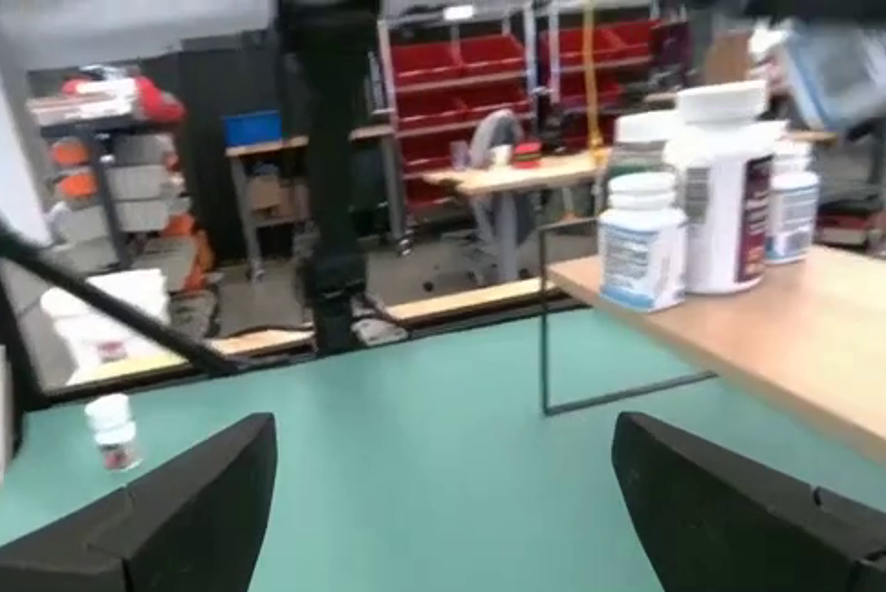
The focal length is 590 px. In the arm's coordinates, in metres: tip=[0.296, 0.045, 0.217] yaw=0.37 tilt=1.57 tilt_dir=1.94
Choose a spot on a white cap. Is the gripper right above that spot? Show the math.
White cap: at (733, 101)
Spot straight below the gripper: below the picture
Gap right in the picture ≈ 0.206 m
Gap up in the picture ≈ 0.286 m
Picture right, in the arm's axes = (cos(yaw), sin(yaw)) = (cos(0.37), sin(0.37)) = (0.932, 0.362)
Picture up, in the arm's axes = (-sin(yaw), cos(yaw)) = (-0.362, 0.932)
Move = gap right * picture right + gap up * picture up = 0.206 * (0.932, 0.362) + 0.286 * (-0.362, 0.932) = (0.088, 0.341) m
Target = tip + move = (0.296, 0.045) + (0.088, 0.341) = (0.384, 0.386) m
Distance to move = sqrt(0.088^2 + 0.341^2) = 0.352 m
Lined up (within 0.02 m)? 0.352 >= 0.02, so no
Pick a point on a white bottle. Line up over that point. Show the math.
White bottle: at (643, 220)
Spot straight below the gripper: below the picture
Gap right in the picture ≈ 0.147 m
Gap up in the picture ≈ 0.274 m
Picture right, in the arm's axes = (cos(yaw), sin(yaw)) = (cos(0.37), sin(0.37)) = (0.932, 0.362)
Picture up, in the arm's axes = (-sin(yaw), cos(yaw)) = (-0.362, 0.932)
Move = gap right * picture right + gap up * picture up = 0.147 * (0.932, 0.362) + 0.274 * (-0.362, 0.932) = (0.038, 0.309) m
Target = tip + move = (0.296, 0.045) + (0.038, 0.309) = (0.334, 0.354) m
Distance to move = sqrt(0.038^2 + 0.309^2) = 0.311 m
Lined up before moving (within 0.02 m)? 0.311 >= 0.02, so no
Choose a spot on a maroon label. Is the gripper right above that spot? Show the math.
Maroon label: at (756, 173)
Spot straight below the gripper: below the picture
Gap right in the picture ≈ 0.219 m
Gap up in the picture ≈ 0.280 m
Picture right, in the arm's axes = (cos(yaw), sin(yaw)) = (cos(0.37), sin(0.37)) = (0.932, 0.362)
Picture up, in the arm's axes = (-sin(yaw), cos(yaw)) = (-0.362, 0.932)
Move = gap right * picture right + gap up * picture up = 0.219 * (0.932, 0.362) + 0.280 * (-0.362, 0.932) = (0.103, 0.340) m
Target = tip + move = (0.296, 0.045) + (0.103, 0.340) = (0.399, 0.385) m
Distance to move = sqrt(0.103^2 + 0.340^2) = 0.355 m
Lined up (within 0.02 m)? 0.355 >= 0.02, so no
